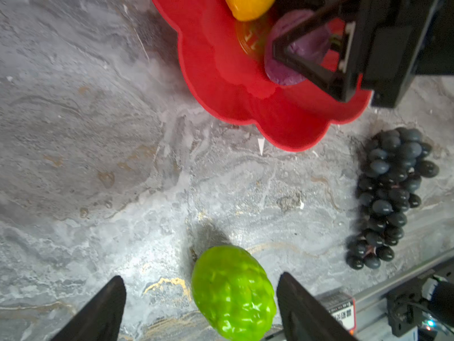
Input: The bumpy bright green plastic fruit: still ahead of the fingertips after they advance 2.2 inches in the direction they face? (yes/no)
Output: no
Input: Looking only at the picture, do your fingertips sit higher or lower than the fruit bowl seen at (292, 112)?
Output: lower
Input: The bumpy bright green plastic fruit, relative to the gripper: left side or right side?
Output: right
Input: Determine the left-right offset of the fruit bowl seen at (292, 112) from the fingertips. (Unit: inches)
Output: right: 4.1
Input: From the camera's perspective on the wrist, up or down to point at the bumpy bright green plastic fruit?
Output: down
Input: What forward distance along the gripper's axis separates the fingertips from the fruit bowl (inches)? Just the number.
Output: 6.1
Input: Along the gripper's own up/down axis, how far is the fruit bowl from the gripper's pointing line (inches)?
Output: up: 2.0
